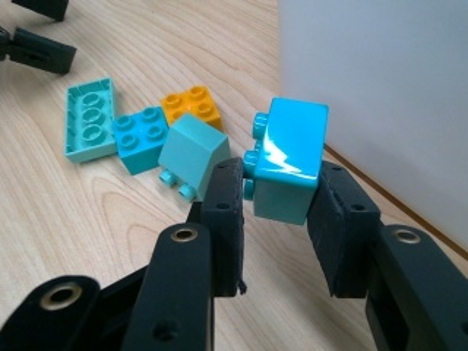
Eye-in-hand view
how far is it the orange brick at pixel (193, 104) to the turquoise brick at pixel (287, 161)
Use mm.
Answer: about 121 millimetres
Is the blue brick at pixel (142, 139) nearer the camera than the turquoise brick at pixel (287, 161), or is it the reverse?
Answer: the turquoise brick
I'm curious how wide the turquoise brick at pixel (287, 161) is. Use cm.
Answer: about 1.9 centimetres
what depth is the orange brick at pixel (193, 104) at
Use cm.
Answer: about 19.9 centimetres
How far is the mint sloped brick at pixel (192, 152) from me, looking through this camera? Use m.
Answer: about 0.168 metres
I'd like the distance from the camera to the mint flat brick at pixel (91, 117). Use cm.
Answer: about 21.7 centimetres
